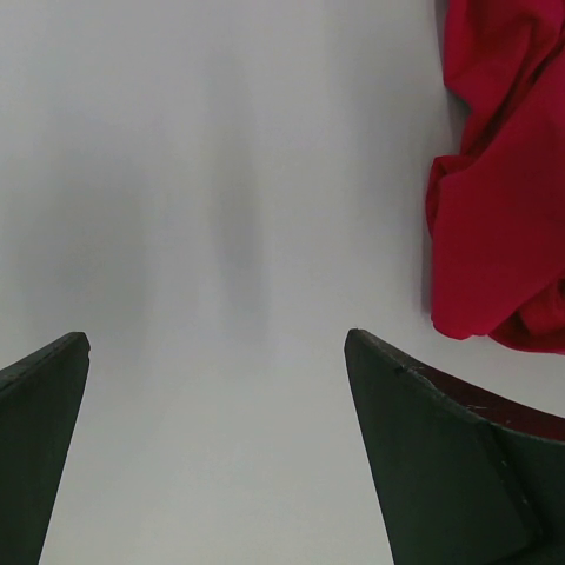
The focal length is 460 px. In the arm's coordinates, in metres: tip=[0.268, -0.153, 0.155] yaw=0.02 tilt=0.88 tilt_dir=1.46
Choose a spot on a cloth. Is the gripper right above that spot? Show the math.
Cloth: at (507, 200)
Spot straight below the gripper: (183, 311)
Offset right in the image ≈ 0.205 m
Offset up in the image ≈ 0.069 m
Image right, in the arm's axes = (cos(yaw), sin(yaw)) = (cos(0.02), sin(0.02)) = (1.000, 0.020)
Image up, in the arm's axes = (-sin(yaw), cos(yaw)) = (-0.020, 1.000)
Move = offset right × image right + offset up × image up = 0.205 × (1.000, 0.020) + 0.069 × (-0.020, 1.000) = (0.204, 0.073) m
New position = tip + move = (0.268, -0.153) + (0.204, 0.073) = (0.472, -0.080) m
Distance to move = √(0.204² + 0.073²) = 0.217 m
Lined up (within 0.02 m)? 0.217 ≥ 0.02, so no
